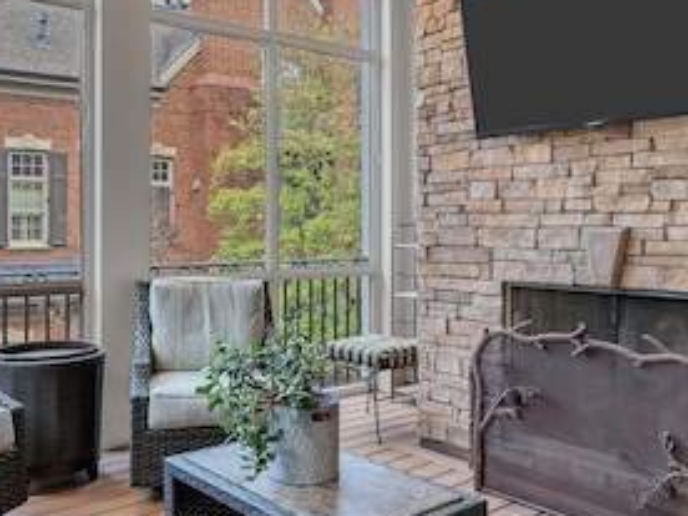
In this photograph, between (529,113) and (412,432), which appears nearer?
(529,113)

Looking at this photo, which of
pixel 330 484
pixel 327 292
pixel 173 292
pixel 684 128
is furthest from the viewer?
pixel 327 292

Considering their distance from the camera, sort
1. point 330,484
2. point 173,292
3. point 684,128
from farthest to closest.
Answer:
1. point 173,292
2. point 684,128
3. point 330,484

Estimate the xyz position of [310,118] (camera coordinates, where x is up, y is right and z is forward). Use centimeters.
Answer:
(97, -24, 538)

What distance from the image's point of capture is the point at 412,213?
5767mm

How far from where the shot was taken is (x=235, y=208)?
4.98 metres

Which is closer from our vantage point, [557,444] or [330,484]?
[330,484]

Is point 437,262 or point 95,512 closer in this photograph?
point 95,512

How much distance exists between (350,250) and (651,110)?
277cm

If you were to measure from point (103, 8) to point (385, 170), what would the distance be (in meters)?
2.34

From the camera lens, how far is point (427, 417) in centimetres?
430

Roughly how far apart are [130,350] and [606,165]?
2.67 m

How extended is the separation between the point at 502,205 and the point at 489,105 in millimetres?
489

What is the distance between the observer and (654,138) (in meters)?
3.32

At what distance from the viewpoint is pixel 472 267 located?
4019 millimetres

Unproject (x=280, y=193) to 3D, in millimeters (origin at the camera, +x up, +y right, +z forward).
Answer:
(441, -436, 5229)

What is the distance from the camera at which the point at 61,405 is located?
140 inches

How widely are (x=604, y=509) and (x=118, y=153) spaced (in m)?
2.95

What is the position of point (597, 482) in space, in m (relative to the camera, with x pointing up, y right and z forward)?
(-0.90, 1.01, 3.31)

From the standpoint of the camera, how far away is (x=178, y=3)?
4.61 metres

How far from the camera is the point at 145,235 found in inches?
173

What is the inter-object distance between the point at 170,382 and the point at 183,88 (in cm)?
189

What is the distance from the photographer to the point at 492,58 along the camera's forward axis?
12.5 feet
